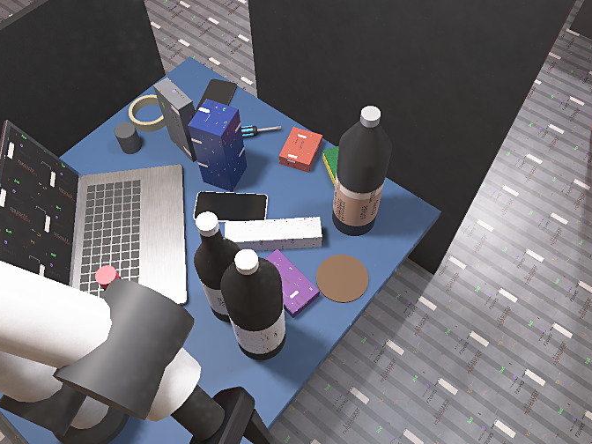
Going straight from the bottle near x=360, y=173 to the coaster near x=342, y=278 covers 9.0 in.
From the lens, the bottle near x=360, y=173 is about 34.6 in away.
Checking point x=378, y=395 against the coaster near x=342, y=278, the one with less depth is the coaster near x=342, y=278.
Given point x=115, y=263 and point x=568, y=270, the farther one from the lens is point x=568, y=270.
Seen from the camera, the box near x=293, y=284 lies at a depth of 38.6 in.
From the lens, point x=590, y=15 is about 89.5 in away.
